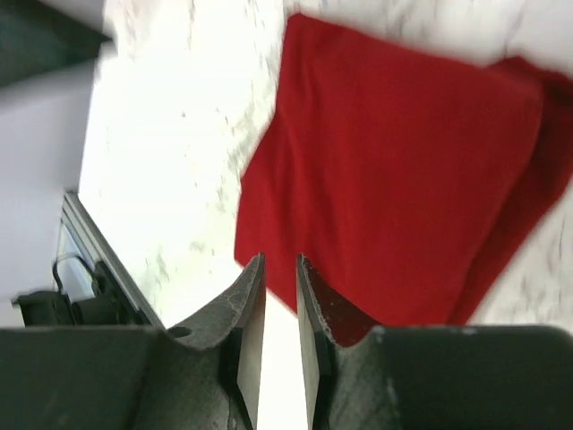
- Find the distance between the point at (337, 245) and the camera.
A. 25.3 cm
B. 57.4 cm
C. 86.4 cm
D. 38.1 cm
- A.
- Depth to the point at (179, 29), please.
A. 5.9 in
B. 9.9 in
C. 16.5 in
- C.
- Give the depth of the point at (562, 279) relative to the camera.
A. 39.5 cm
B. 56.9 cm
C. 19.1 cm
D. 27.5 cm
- C.
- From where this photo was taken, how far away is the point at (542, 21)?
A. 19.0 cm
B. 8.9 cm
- A.
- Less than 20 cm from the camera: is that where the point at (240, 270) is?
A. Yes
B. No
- B.
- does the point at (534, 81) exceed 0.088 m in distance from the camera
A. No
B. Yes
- B.
